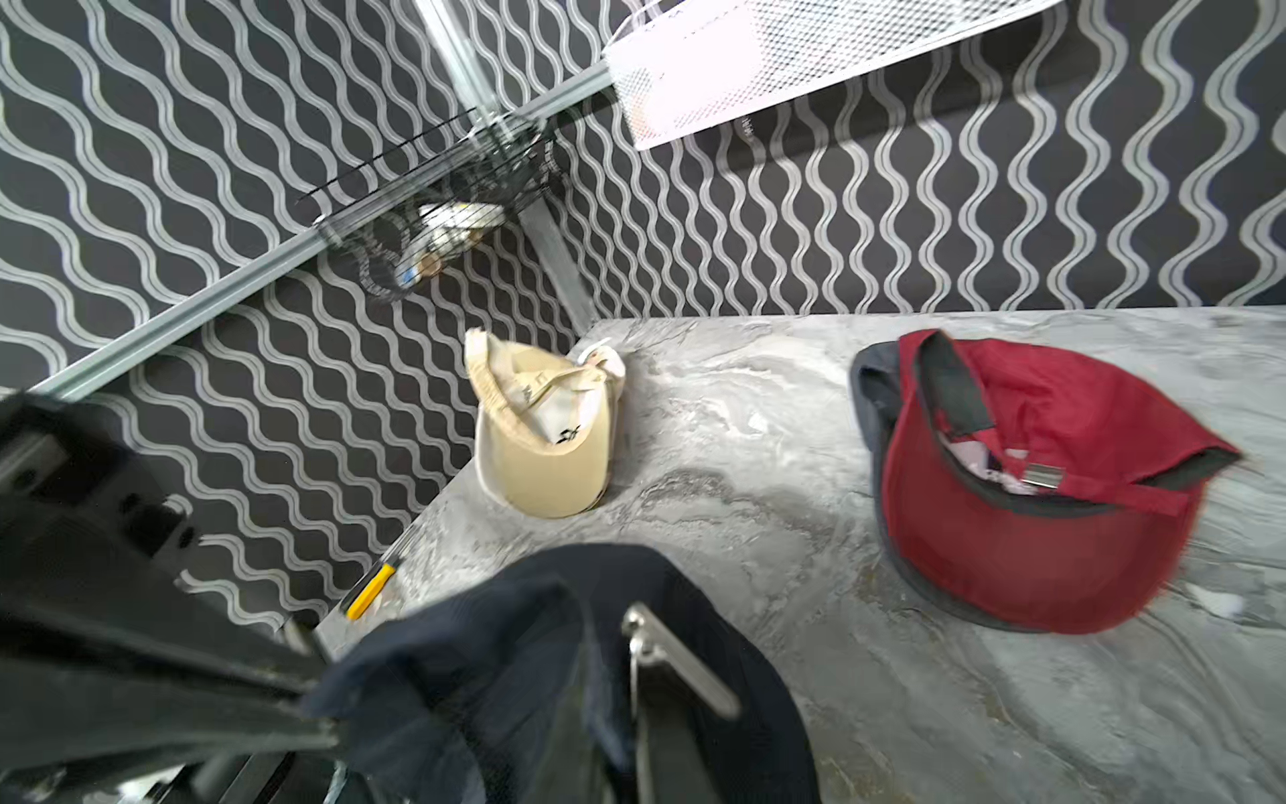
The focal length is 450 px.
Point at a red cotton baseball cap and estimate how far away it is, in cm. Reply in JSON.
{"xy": [1047, 534], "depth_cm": 33.1}
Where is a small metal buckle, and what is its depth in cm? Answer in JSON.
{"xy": [1042, 476], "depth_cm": 35.5}
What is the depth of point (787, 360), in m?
0.644
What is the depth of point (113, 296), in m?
0.515
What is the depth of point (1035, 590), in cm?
31.9
